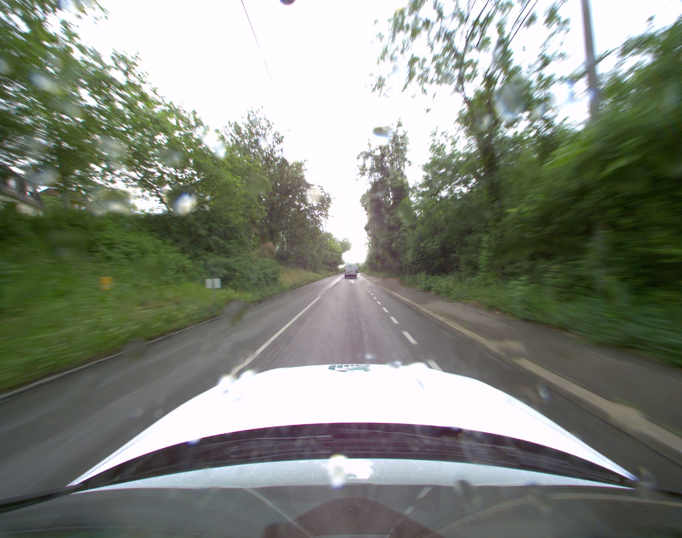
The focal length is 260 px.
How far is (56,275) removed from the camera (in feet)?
24.7

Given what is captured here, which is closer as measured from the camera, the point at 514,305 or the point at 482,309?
the point at 514,305

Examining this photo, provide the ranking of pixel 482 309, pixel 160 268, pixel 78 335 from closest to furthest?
pixel 78 335 → pixel 482 309 → pixel 160 268

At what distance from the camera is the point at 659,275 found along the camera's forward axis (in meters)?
4.10

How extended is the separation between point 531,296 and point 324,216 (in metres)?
29.3

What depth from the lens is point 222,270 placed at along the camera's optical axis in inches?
551

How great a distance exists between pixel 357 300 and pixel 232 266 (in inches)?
288

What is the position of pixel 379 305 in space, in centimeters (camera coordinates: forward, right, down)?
(1097, 146, 159)

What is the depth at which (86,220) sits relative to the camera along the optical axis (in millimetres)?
11099

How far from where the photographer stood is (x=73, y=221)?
10.8 m

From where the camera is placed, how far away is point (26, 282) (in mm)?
6640

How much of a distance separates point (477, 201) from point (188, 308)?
11.7 meters

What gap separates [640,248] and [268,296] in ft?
49.7

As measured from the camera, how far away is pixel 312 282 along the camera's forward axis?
34773mm

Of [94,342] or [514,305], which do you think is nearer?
[94,342]

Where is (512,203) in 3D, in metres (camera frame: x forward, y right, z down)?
(7.82, 5.11, -1.95)

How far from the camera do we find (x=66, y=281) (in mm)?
7424

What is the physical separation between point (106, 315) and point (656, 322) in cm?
1075

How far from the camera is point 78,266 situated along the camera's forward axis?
8797 mm

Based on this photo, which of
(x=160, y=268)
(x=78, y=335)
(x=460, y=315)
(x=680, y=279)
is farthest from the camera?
(x=160, y=268)

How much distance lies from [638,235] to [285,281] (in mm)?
20948

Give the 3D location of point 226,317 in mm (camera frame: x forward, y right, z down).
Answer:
(9840, -4591, 1901)

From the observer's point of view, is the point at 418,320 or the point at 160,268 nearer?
the point at 418,320
